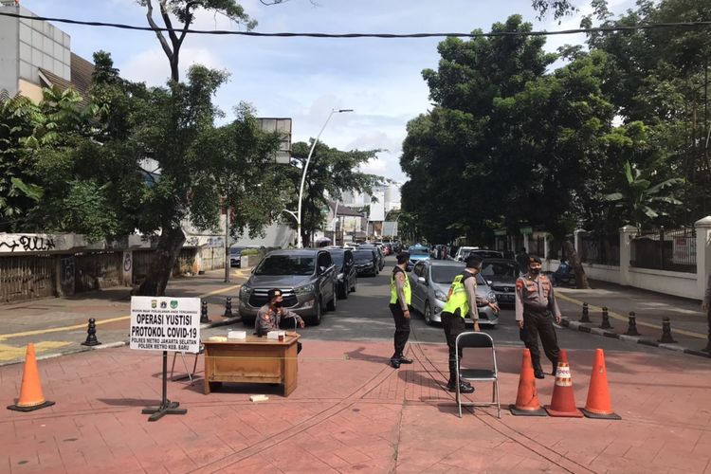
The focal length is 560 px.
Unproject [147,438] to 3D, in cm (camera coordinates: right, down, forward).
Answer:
(-209, 202, 561)

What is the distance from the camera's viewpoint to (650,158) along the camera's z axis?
2547 cm

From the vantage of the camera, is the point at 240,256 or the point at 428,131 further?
the point at 240,256

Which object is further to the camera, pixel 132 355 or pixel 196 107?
pixel 196 107

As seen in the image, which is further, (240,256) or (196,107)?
(240,256)

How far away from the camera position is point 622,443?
5.52 meters

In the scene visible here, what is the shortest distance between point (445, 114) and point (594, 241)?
32.0 feet

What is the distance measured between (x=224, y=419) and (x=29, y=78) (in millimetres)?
24168

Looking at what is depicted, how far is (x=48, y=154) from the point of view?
1662cm

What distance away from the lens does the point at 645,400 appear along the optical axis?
23.3 feet

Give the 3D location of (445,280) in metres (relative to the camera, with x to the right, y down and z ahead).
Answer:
(2.26, 1.09, 14.11)

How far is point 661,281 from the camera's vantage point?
814 inches

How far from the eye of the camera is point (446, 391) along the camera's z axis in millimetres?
7406

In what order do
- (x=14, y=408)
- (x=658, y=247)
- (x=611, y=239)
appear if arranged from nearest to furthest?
(x=14, y=408) → (x=658, y=247) → (x=611, y=239)

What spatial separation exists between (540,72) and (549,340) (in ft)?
67.1

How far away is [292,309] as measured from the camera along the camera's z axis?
1288cm

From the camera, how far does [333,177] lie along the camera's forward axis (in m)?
42.4

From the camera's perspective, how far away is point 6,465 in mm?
4922

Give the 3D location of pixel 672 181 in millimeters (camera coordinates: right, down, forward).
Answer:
(13631, -2384, 24047)

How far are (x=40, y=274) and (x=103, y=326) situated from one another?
658 cm

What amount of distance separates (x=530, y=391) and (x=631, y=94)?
1169 inches

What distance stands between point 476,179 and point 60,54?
20.8 m

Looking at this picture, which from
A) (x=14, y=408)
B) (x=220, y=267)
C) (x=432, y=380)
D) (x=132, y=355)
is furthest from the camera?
(x=220, y=267)
